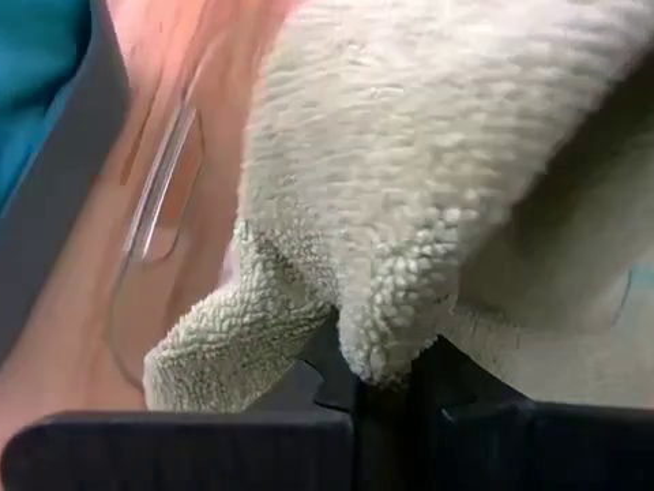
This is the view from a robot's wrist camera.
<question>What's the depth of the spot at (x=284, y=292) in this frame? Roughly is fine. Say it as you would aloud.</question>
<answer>Four inches.</answer>
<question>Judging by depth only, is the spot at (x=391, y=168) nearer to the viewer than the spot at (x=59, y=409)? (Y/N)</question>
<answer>Y.</answer>
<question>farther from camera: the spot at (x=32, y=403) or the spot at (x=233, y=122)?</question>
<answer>The spot at (x=233, y=122).</answer>
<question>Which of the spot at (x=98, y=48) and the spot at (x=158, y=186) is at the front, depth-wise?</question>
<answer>The spot at (x=98, y=48).</answer>
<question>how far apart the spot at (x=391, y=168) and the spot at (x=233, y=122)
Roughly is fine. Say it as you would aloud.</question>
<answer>Ten inches.</answer>
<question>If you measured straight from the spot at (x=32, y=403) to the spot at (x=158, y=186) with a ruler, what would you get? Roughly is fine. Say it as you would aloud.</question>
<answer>Six inches.</answer>
